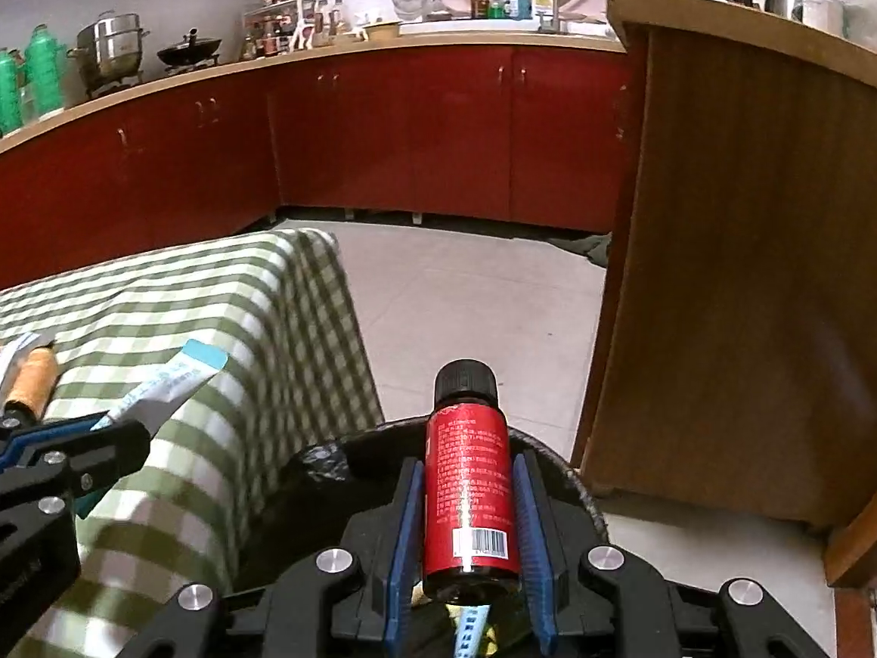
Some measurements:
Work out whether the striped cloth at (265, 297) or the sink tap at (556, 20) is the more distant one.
the sink tap
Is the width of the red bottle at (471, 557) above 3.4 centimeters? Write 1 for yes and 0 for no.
0
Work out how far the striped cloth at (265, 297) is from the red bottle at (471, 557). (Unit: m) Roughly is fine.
0.25 meters
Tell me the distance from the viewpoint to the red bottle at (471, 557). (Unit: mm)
95 millimeters
